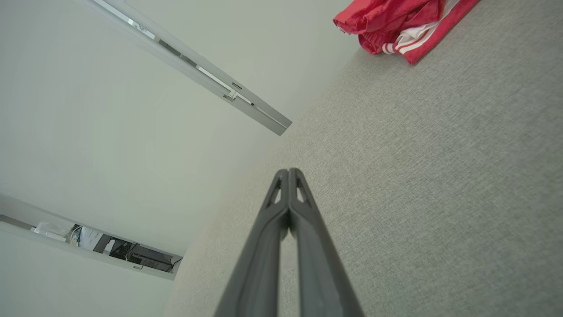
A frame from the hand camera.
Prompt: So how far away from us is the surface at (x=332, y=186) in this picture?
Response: Seen from the camera, the surface at (x=332, y=186) lies at a depth of 25.5cm.

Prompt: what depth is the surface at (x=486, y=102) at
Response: The camera sees the surface at (x=486, y=102) at a depth of 16.3cm.

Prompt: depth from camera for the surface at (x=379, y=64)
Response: The surface at (x=379, y=64) sits 30.5cm from the camera.

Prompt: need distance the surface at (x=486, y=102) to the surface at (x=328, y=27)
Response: The 3D distance between the surface at (x=486, y=102) and the surface at (x=328, y=27) comes to 59.7cm.

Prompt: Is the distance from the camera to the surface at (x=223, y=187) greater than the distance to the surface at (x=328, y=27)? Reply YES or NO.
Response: YES

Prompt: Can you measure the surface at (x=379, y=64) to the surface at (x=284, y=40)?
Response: The distance from the surface at (x=379, y=64) to the surface at (x=284, y=40) is 44.3cm.

